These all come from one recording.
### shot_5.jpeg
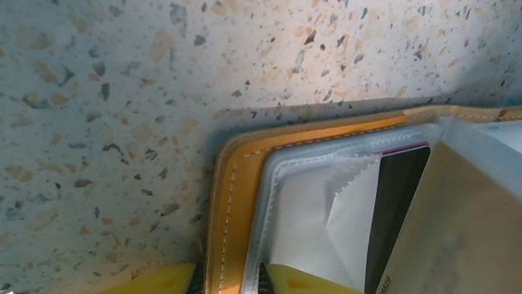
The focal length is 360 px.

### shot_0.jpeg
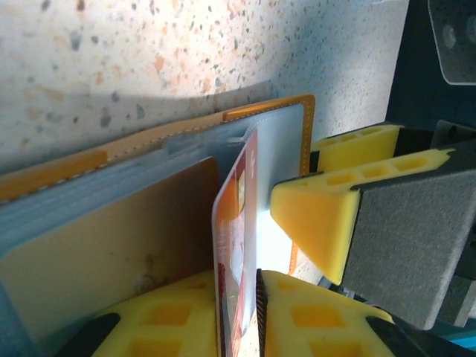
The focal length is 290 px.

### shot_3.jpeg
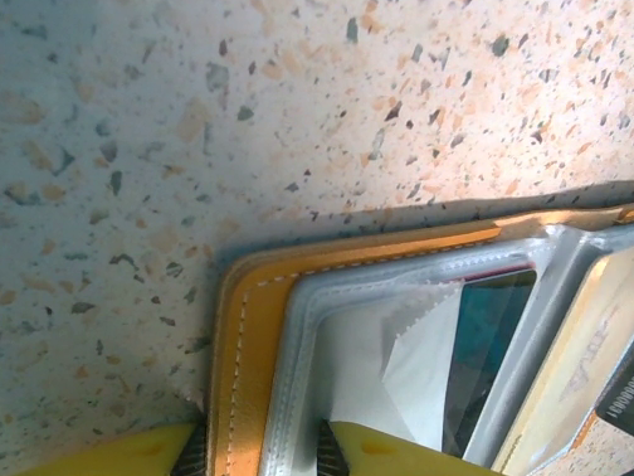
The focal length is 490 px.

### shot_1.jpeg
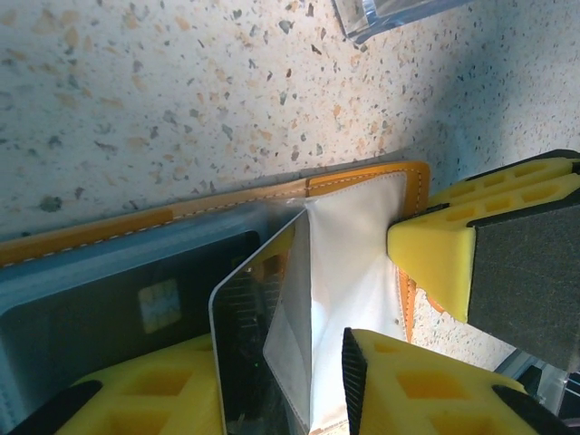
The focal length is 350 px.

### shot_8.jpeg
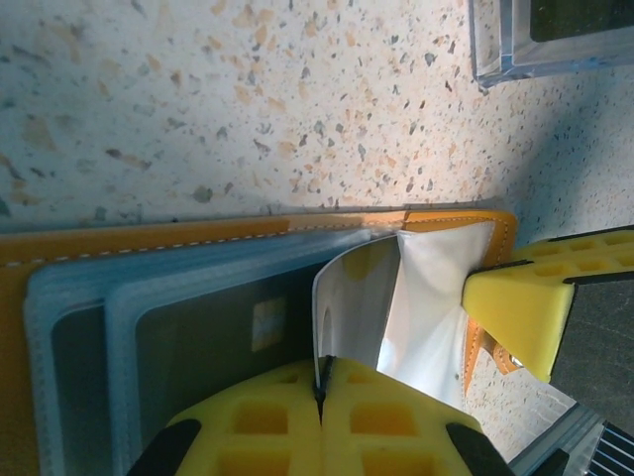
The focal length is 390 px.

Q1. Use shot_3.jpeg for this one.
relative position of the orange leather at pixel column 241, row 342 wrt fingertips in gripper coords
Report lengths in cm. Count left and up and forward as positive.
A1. +0.3, +2.8, -0.5

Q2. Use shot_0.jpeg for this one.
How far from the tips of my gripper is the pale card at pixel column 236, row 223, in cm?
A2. 2.6

